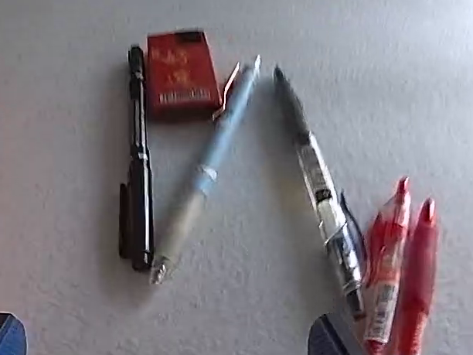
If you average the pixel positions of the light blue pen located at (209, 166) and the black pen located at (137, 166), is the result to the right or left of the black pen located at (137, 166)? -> right
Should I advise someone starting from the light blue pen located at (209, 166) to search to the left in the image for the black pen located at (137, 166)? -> yes
